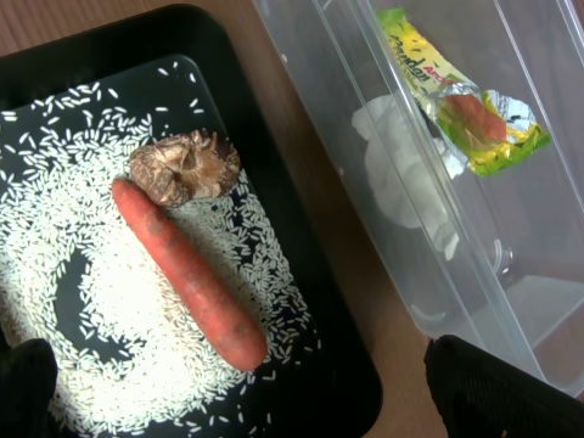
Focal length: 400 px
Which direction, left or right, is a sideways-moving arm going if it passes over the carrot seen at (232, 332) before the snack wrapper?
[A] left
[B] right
B
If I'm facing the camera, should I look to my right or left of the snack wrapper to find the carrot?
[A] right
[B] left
A
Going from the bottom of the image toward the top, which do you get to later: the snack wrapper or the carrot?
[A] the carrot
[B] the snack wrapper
B
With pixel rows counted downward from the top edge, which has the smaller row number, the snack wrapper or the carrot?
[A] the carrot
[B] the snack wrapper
B
